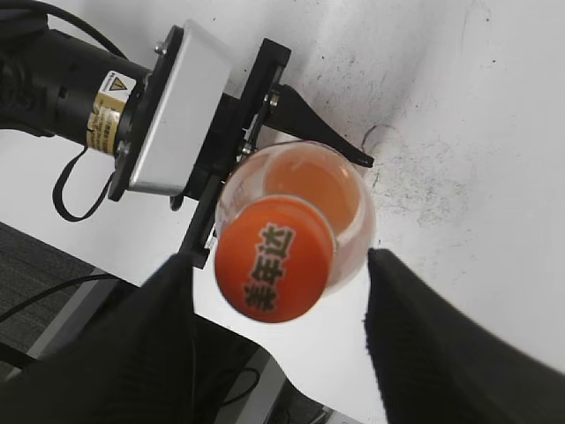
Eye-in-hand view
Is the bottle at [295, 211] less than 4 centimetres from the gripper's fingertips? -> yes
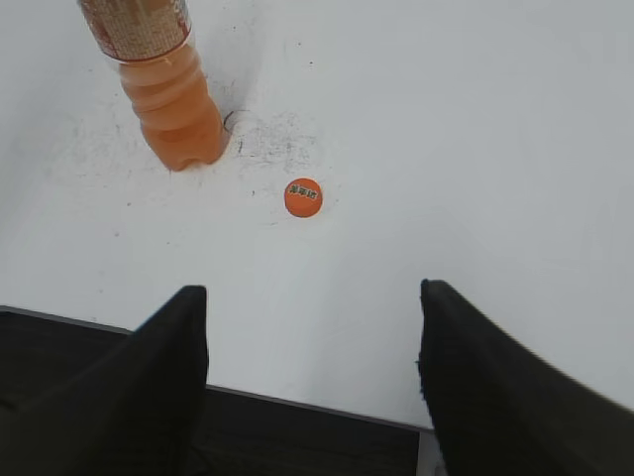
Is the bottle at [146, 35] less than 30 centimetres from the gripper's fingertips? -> yes
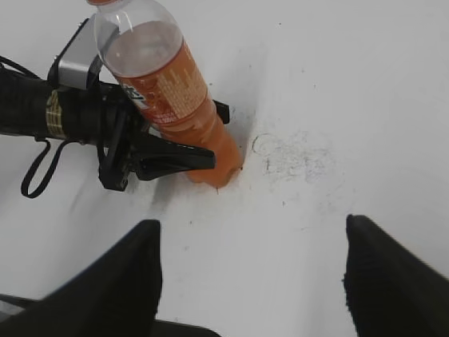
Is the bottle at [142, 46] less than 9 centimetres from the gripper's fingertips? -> no
